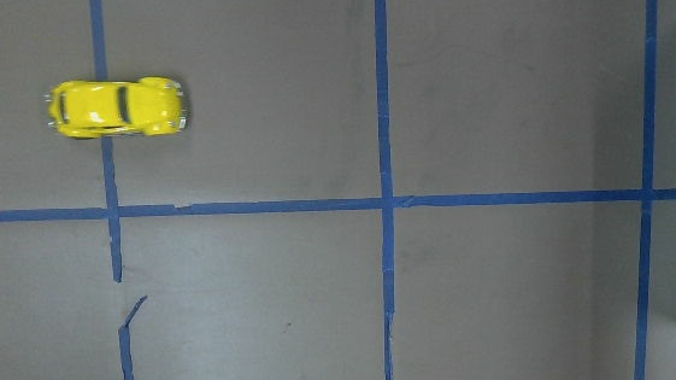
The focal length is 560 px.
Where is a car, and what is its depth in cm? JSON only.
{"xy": [87, 110], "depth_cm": 46.7}
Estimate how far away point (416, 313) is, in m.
0.525
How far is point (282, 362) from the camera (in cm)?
52.8
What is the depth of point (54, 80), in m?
0.489
